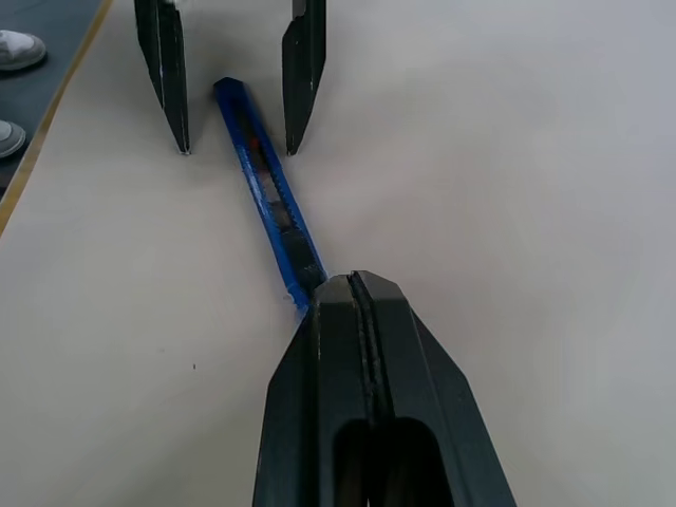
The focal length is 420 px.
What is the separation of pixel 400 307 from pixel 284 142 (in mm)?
125

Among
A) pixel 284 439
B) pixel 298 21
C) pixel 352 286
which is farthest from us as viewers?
pixel 298 21

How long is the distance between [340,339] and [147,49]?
0.14m

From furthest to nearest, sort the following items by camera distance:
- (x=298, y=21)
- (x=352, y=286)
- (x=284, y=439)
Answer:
(x=298, y=21)
(x=352, y=286)
(x=284, y=439)

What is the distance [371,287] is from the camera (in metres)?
0.08

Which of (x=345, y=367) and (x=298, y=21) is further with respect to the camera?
(x=298, y=21)

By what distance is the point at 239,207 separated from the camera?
158mm

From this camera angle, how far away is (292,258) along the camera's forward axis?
0.457 feet

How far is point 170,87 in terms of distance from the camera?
6.01 inches

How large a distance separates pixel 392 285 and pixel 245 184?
9.9 centimetres

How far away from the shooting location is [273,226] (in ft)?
0.48

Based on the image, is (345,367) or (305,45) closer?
(345,367)

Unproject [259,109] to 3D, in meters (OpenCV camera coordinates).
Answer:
(-0.032, -0.064, 0.185)

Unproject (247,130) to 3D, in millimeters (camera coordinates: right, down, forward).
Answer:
(-35, -51, 173)

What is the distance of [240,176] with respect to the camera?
0.17 meters

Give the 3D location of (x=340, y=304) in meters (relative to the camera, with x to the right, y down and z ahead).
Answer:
(0.002, 0.009, 0.073)

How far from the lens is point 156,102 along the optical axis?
178mm

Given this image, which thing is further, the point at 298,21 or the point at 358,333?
the point at 298,21

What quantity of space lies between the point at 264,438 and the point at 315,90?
0.450 ft

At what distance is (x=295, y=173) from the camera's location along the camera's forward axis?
0.561ft

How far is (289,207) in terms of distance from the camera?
154mm

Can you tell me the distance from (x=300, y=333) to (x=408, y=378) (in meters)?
0.02

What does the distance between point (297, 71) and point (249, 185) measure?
47 mm
